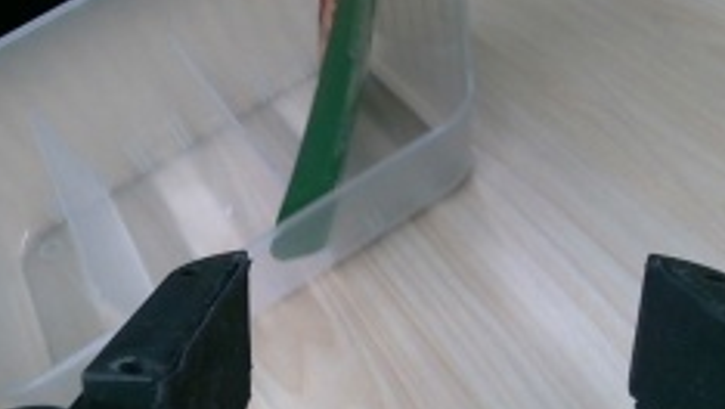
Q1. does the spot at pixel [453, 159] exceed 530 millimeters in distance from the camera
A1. no

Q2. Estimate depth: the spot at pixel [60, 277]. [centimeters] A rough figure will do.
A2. Somewhere near 34 centimeters.

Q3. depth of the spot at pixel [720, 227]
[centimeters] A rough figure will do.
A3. 27 centimeters from the camera.

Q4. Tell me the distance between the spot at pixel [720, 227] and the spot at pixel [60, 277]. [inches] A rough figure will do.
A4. Estimated: 12 inches.

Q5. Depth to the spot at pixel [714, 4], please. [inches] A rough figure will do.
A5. The spot at pixel [714, 4] sits about 14 inches away.

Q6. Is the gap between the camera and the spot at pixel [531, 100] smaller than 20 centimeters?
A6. no

